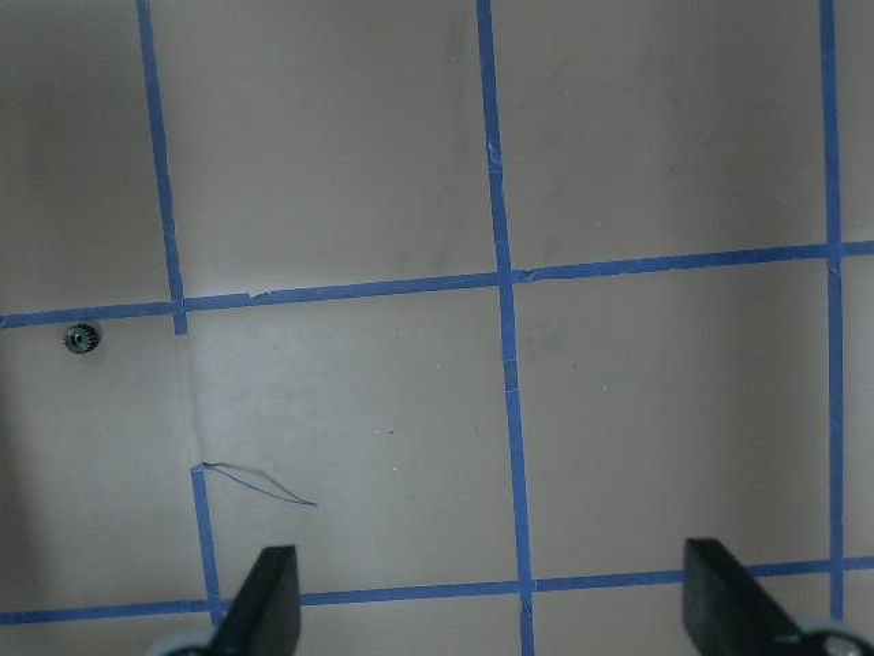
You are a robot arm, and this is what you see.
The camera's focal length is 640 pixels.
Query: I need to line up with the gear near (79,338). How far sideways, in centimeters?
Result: Left 28.4 centimeters.
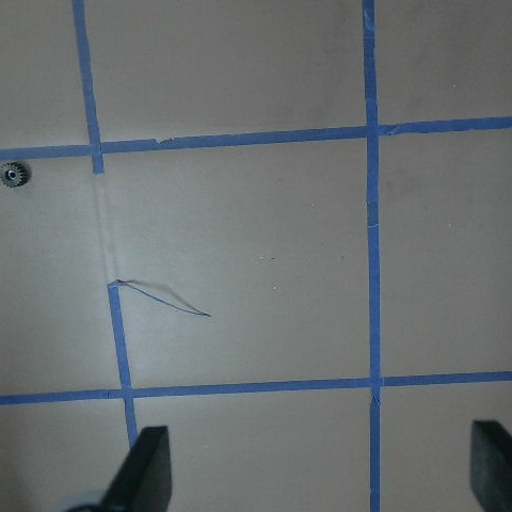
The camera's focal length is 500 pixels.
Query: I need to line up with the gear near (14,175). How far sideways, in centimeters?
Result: Left 25.2 centimeters.
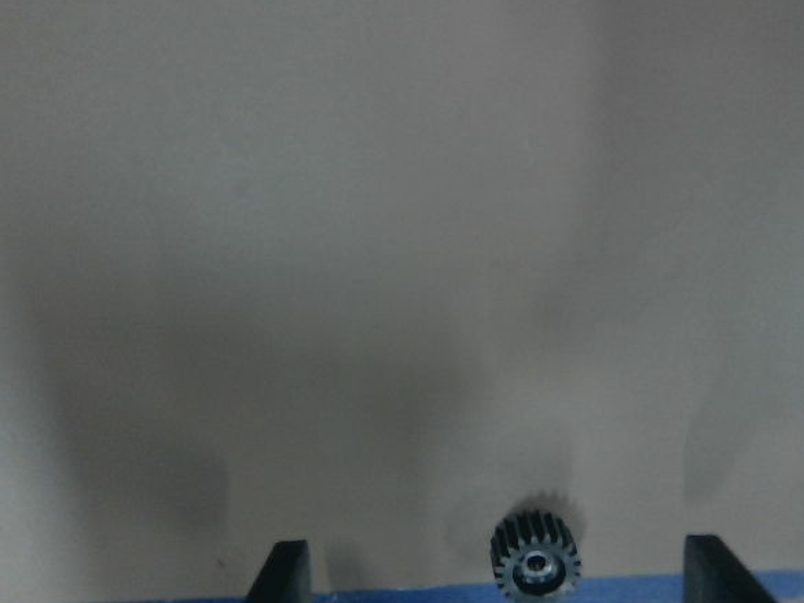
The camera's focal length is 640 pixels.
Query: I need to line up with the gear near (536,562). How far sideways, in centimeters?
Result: Right 1.1 centimeters.
